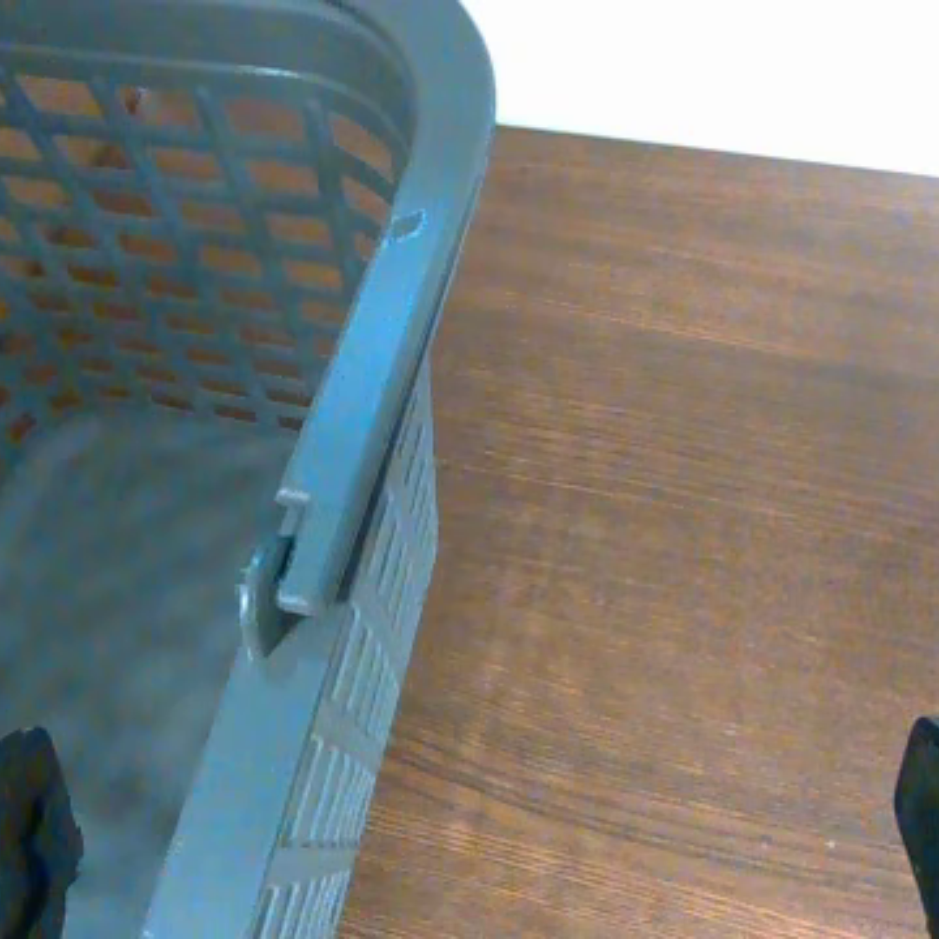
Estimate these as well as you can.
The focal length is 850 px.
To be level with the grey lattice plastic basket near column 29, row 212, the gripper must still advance 27.8 centimetres.
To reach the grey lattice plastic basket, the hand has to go left.
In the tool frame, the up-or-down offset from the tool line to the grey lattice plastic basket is 1.7 centimetres up.
